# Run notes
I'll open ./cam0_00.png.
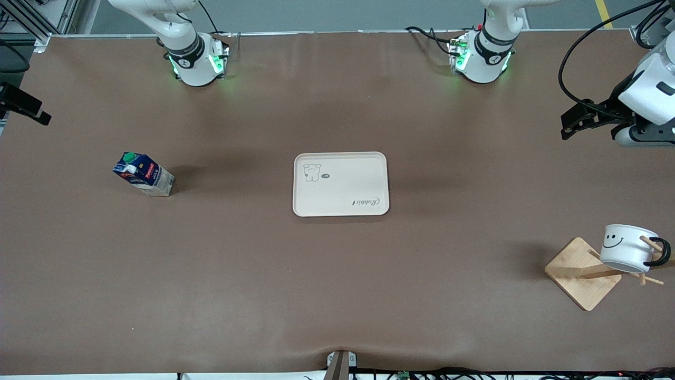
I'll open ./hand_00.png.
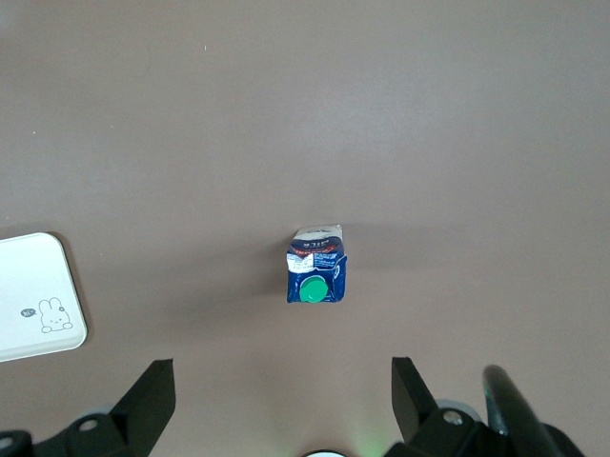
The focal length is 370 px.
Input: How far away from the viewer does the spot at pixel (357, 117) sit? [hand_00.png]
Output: 0.599 m
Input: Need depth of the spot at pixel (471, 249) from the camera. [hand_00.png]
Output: 0.633 m
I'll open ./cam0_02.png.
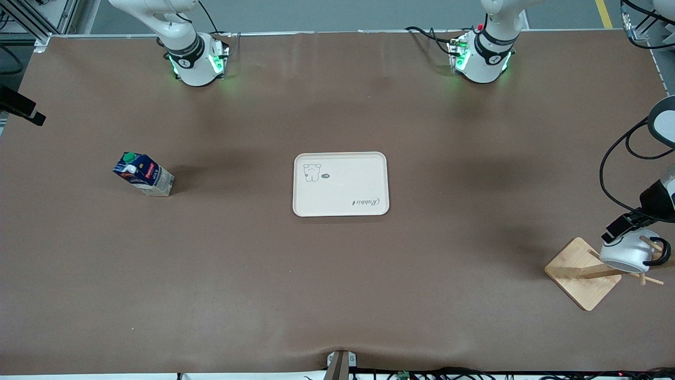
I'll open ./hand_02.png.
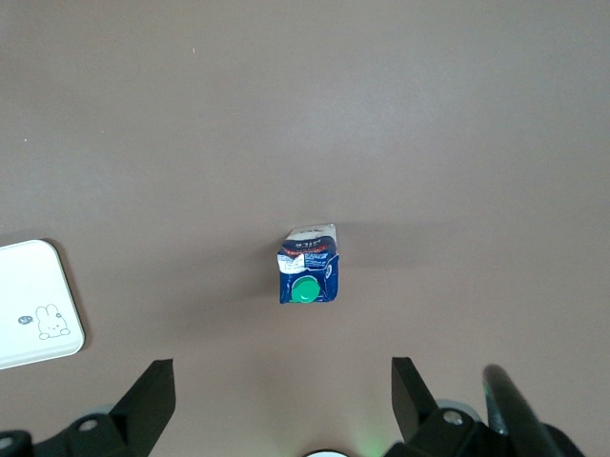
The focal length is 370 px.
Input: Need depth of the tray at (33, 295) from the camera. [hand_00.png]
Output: 0.659 m
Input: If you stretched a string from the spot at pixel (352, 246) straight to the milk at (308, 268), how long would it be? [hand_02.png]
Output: 0.211 m
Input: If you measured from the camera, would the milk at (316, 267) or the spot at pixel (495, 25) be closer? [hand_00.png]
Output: the milk at (316, 267)
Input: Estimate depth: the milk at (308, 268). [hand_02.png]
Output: 0.440 m
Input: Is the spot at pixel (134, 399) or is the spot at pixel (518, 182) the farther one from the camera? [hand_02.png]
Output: the spot at pixel (518, 182)
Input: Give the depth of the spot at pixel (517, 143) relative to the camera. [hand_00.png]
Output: 0.600 m
